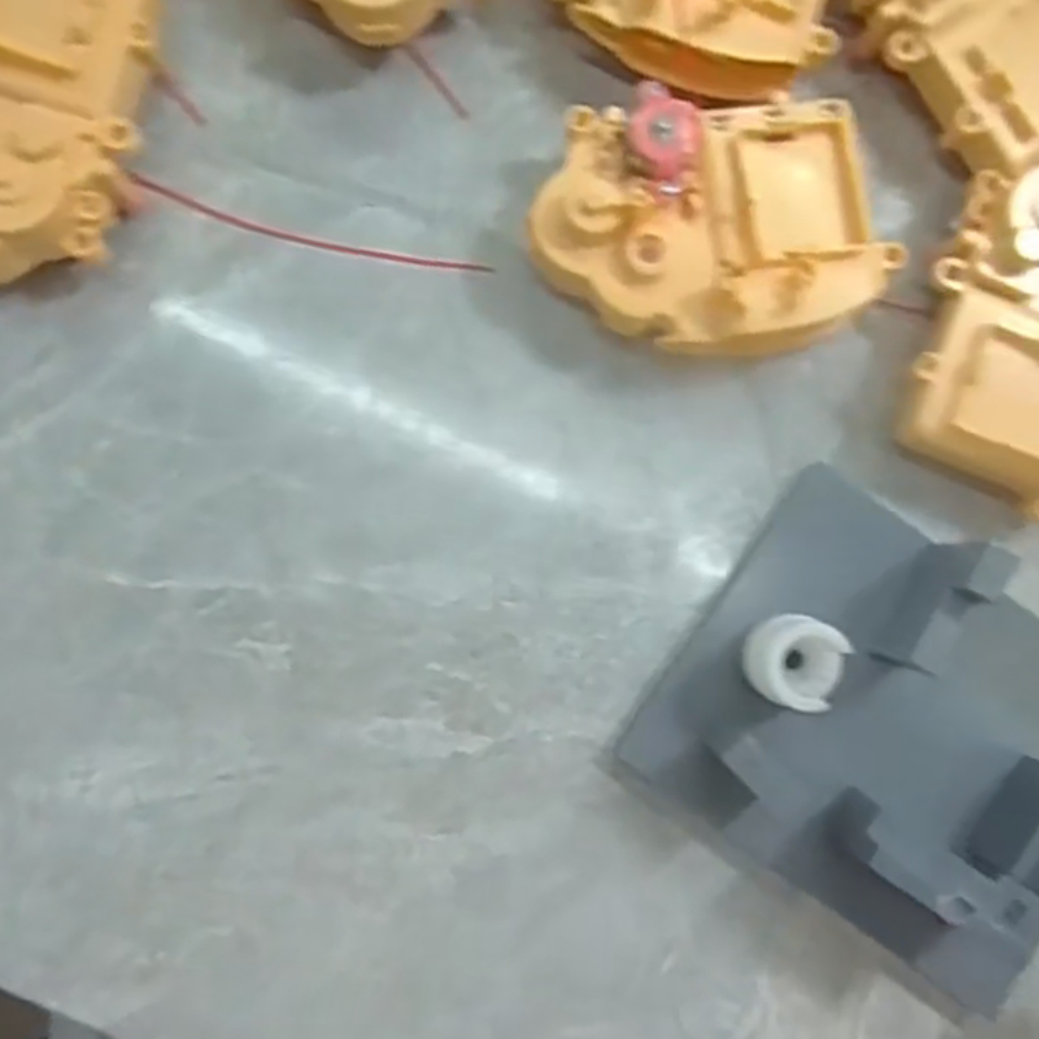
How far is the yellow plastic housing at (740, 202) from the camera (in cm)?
29.1
